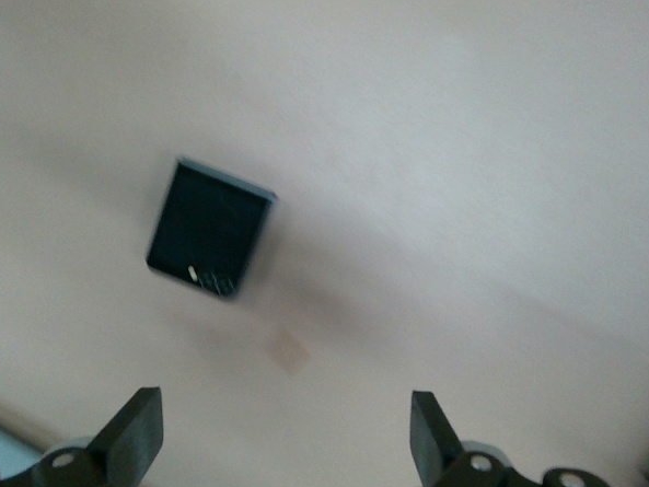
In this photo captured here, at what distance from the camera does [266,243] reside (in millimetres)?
308

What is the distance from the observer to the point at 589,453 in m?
0.319

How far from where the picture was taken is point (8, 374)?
0.328 metres

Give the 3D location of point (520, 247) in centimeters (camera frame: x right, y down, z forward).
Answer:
(13.9, 0.3, 30.2)

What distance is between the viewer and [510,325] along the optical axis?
12.17 inches

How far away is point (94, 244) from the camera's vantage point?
1.026ft

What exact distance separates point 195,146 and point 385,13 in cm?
16.0

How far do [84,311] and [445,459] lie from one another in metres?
0.299

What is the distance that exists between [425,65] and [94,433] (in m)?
0.375

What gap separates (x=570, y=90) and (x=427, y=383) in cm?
23.0

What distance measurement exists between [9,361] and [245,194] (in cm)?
23.6

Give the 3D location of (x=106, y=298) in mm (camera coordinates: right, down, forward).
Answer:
(-166, 42, 317)

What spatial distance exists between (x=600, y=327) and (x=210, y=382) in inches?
11.47

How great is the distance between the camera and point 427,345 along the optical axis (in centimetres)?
31.3

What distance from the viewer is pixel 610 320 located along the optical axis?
1.005 feet

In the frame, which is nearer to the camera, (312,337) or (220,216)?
(220,216)

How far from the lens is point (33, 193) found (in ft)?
1.015

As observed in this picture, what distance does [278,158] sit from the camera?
30.0 cm

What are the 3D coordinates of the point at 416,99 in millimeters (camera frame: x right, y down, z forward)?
(63, -99, 292)

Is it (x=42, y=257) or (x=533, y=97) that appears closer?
(x=533, y=97)
